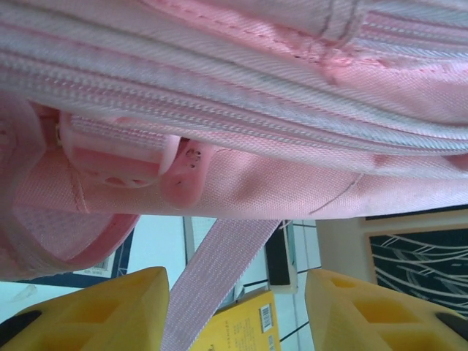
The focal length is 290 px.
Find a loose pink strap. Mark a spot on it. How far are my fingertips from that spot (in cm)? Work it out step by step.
Where the fingertips would meet: pixel (236, 282), depth ~ 9.4 cm
Loose pink strap: pixel (212, 270), depth ~ 14.3 cm
Forward = object depth - fingertip depth = 14.3 - 9.4 = 4.9 cm
Right of the fingertips ~ -1.1 cm
Down from the fingertips ~ 1.2 cm
Straight-line distance = sqrt(forward**2 + right**2 + down**2) = sqrt(4.9**2 + (-1.1)**2 + 1.2**2) = 5.2 cm
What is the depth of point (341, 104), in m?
0.072
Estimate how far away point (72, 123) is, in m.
0.071
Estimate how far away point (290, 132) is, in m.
0.072
